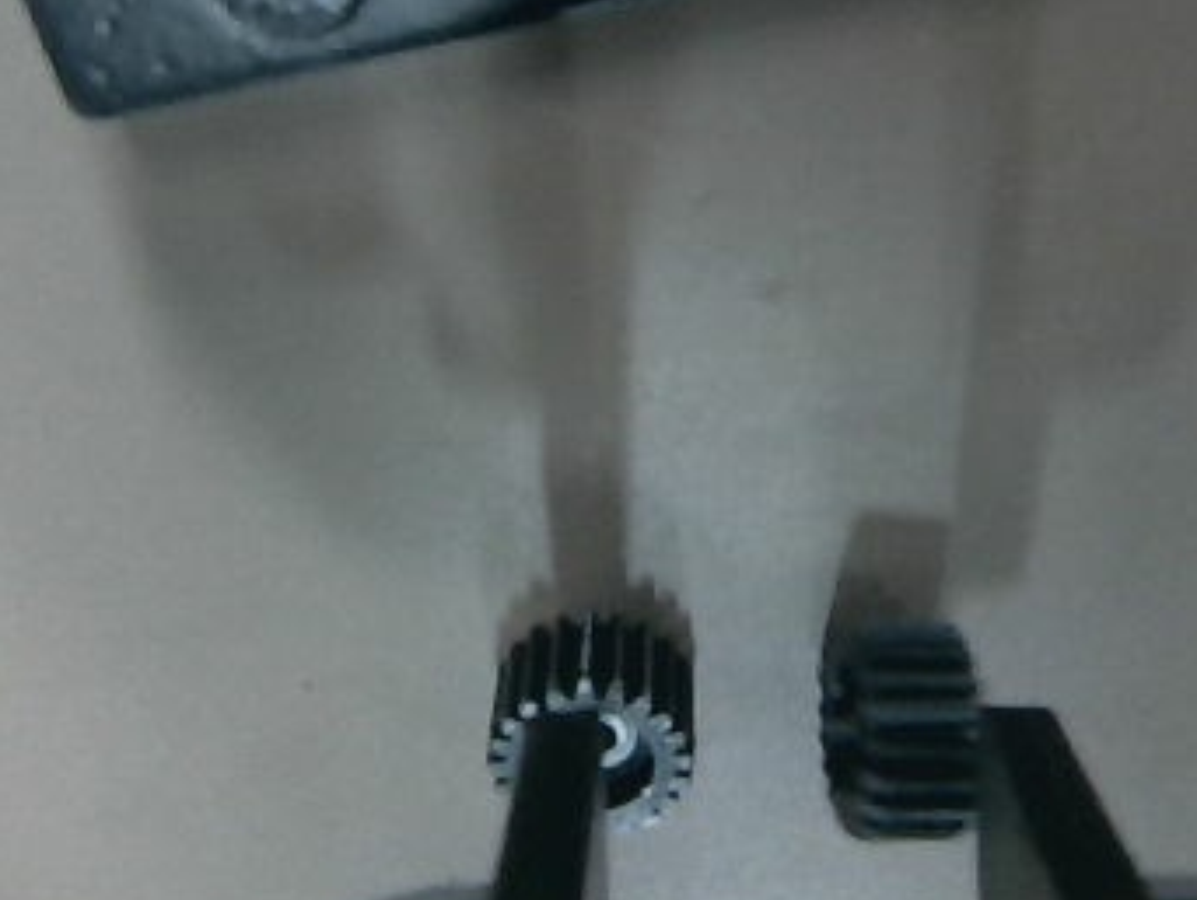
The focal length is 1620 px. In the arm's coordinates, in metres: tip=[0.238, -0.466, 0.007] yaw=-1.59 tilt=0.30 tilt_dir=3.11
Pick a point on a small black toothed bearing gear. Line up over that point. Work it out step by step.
Small black toothed bearing gear: pixel (901, 698)
Where the gripper would land: (777, 673)
Gap right in the image ≈ 0.011 m
Gap up in the image ≈ 0.010 m
Image right, in the arm's axes = (cos(yaw), sin(yaw)) = (cos(-1.59), sin(-1.59)) = (-0.019, -1.000)
Image up, in the arm's axes = (-sin(yaw), cos(yaw)) = (1.000, -0.019)
Move = gap right × image right + gap up × image up = 0.011 × (-0.019, -1.000) + 0.010 × (1.000, -0.019) = (0.010, -0.011) m
Target = tip + move = (0.238, -0.466) + (0.010, -0.011) = (0.248, -0.477) m
Distance to move = √(0.010² + (-0.011)²) = 0.015 m
Lined up before the move (within 0.02 m)? 0.015 < 0.02, so yes
